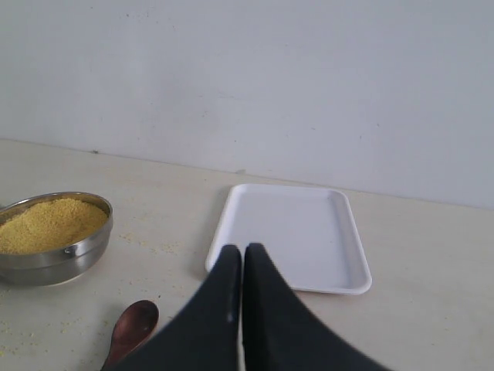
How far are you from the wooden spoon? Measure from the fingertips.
Roughly 11.9 inches

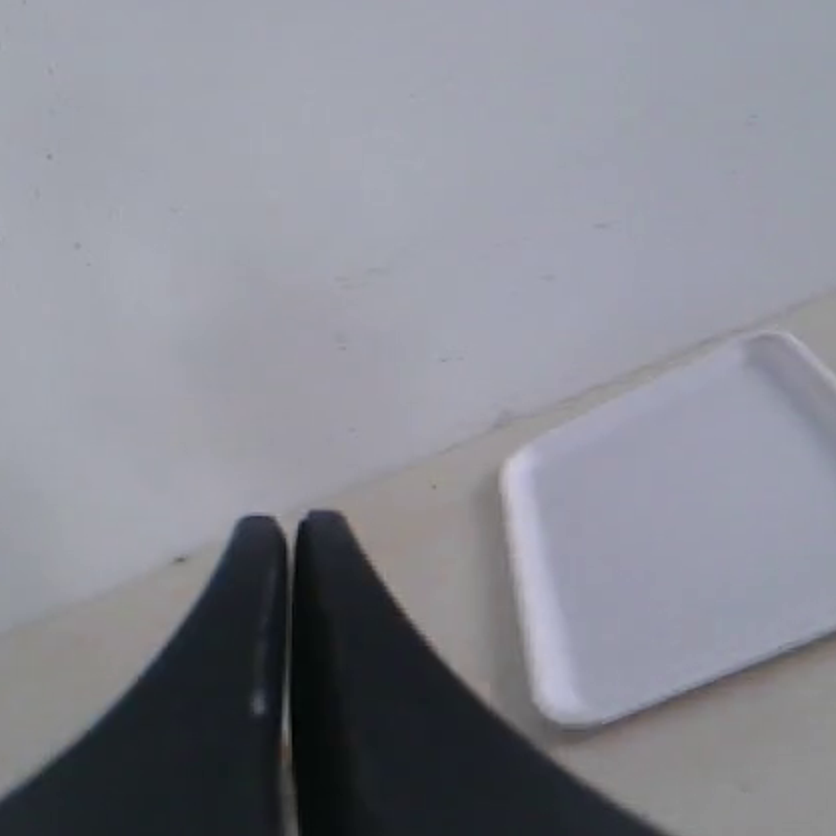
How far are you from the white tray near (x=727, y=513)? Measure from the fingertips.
Roughly 17.4 inches

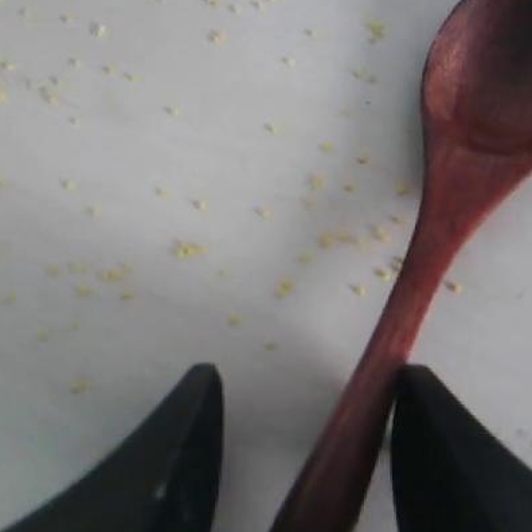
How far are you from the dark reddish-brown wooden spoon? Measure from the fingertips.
Roughly 3.7 inches

